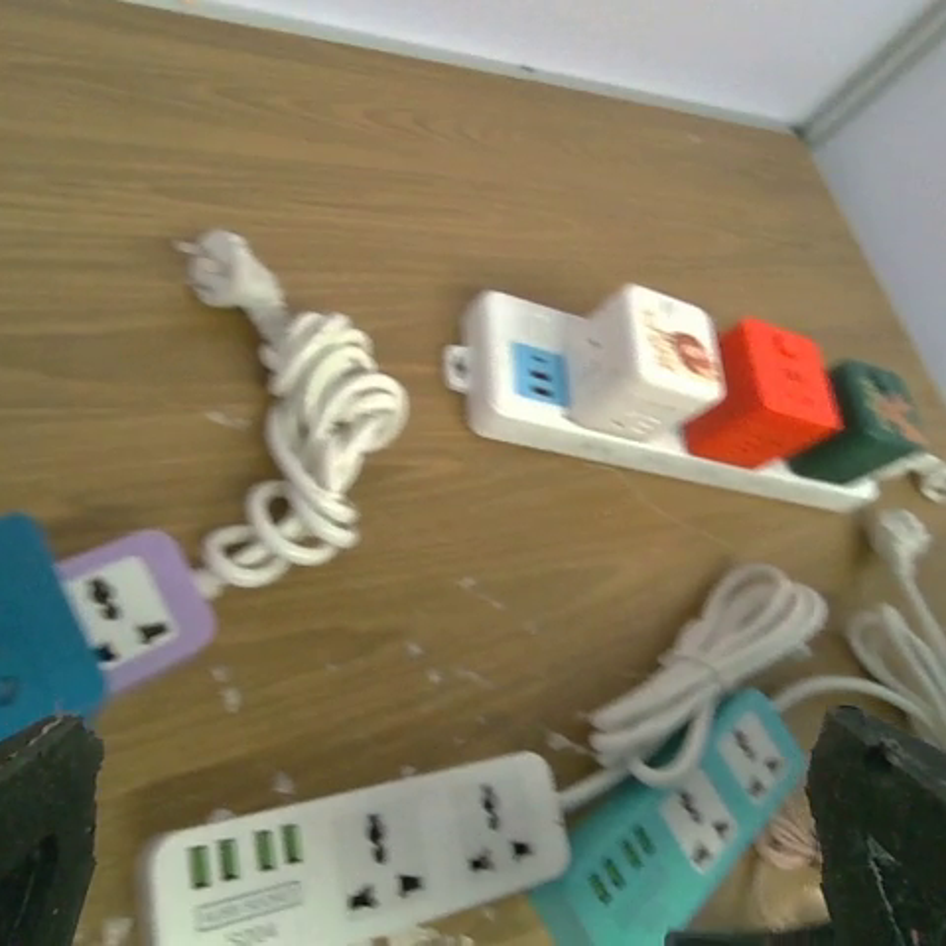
Operator: Working right-to-left across the frame, which of the red cube located at <765, 391> and the long white strip located at <509, 385> gets handled last, the long white strip located at <509, 385> or the red cube located at <765, 391>?
Robot: the long white strip
Operator: Hand placement for shoving the white cube located at <655, 355> toward the gripper: left or right side of it, from the camera's view?
Robot: right
Operator: To tap the red cube located at <765, 391> on the edge farthest from the gripper, which edge should the gripper aim for, left or right as seen by the camera?
Robot: right
Operator: If you pull the dark green cube located at <862, 418> toward the centre of the photo, on which side of it are you, right or left?
Robot: left
Operator: A tool is carried from the dark green cube located at <862, 418> straight over to the white cube located at <655, 355>. Does it head left or right in the picture?
Robot: left
Operator: Suppose someone exchanges the positions of the teal strip located at <696, 801> and the long white strip located at <509, 385>; where would the teal strip located at <696, 801> sit relative to the long white strip located at <509, 385> in the photo, right or left?
Robot: left
